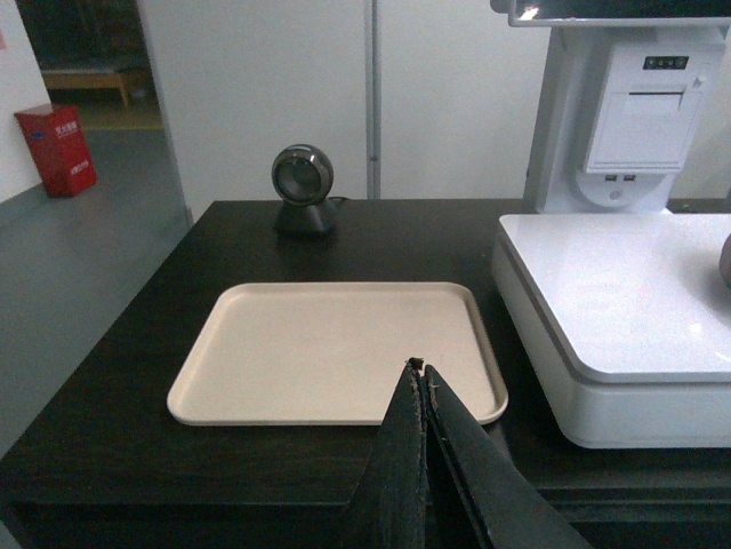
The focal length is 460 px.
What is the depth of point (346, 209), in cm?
79.6
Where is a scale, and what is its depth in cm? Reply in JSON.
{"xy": [612, 145], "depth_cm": 55.0}
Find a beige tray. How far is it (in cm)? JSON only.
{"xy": [315, 353], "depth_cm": 47.4}
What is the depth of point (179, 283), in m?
0.600
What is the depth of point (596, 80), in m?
0.526
